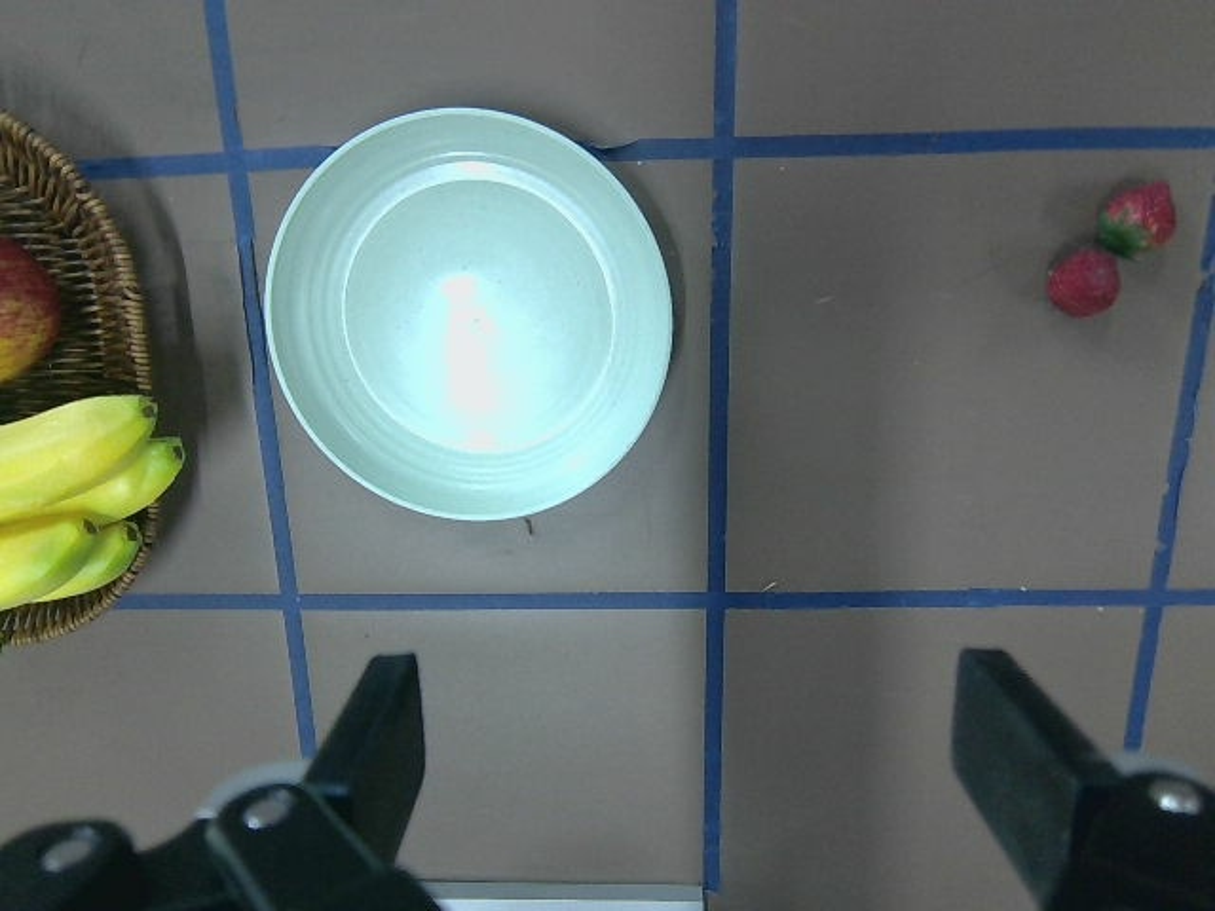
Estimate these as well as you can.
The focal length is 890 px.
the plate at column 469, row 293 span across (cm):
19.5
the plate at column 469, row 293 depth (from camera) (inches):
17.3
